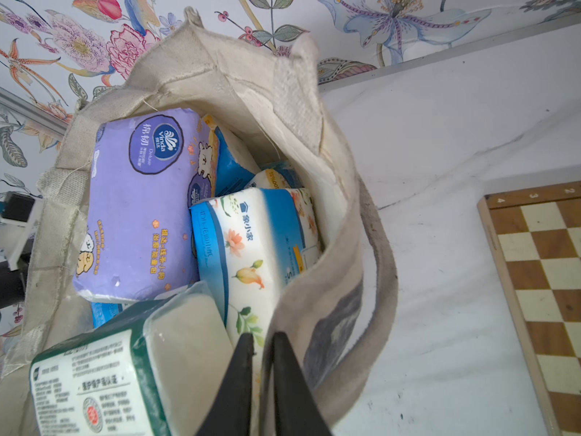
**What left-right and up-down translation of the end effector aligns it with the cream canvas bag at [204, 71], leaving depth alone? In cm, please.**
left 4.1 cm, up 9.2 cm

**whats the distance gripper tips -> the lilac pack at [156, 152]
In cm, please.**
roughly 14.7 cm

**Whether the wooden chessboard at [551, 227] is to the gripper's right. (yes/no)**
yes

**How far does the arm still need to advance before the fingertips are even with the cream canvas bag? In cm, please.**
roughly 13.2 cm

**Is the gripper going to be short of the wooden chessboard even after moving 6 cm in the direction it points? (yes/no)**
yes

